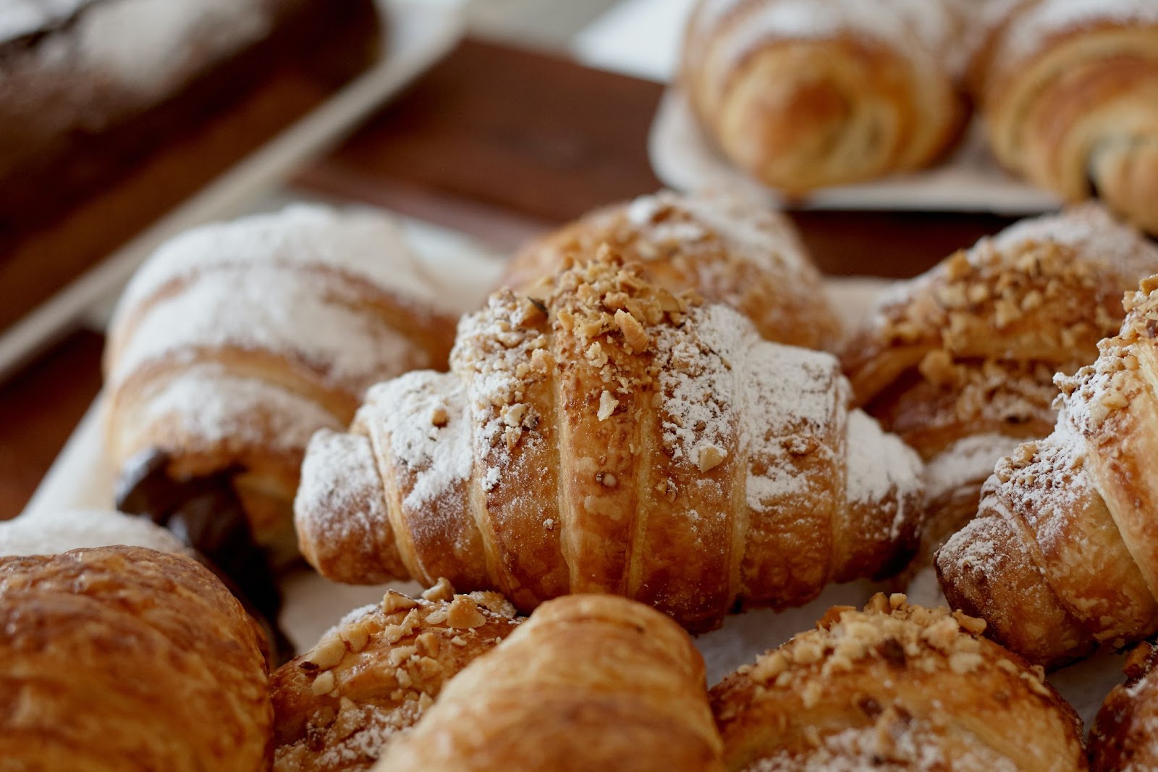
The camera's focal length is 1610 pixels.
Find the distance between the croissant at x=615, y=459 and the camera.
34.3 centimetres from the camera.
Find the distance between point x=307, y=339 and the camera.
43.6 centimetres from the camera.
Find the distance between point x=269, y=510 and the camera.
43.1 centimetres from the camera.
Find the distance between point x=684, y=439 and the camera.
34.9 centimetres from the camera.
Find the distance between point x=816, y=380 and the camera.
37.3 centimetres from the camera.
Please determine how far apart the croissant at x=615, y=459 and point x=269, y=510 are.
12.8 centimetres or so.
